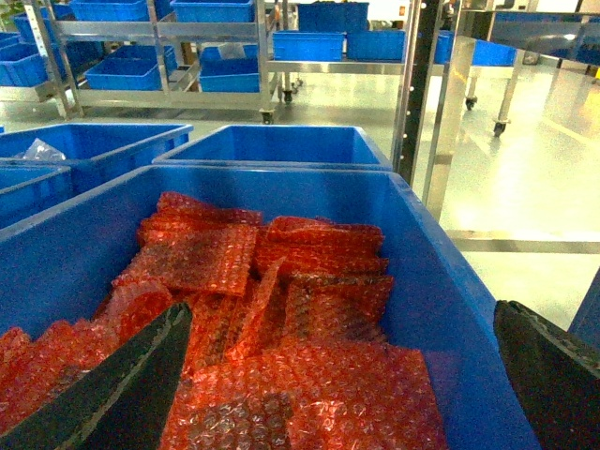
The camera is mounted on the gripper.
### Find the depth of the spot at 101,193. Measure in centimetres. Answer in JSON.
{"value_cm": 39.6}

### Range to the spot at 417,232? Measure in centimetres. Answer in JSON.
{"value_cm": 32.2}

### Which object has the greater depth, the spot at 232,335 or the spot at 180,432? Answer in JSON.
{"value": "spot at 232,335"}

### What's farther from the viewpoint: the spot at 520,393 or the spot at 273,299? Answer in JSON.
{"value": "spot at 273,299"}

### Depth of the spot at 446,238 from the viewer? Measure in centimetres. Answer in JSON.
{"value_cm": 29.5}

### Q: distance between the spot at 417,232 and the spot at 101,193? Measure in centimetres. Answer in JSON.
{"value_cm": 32.1}

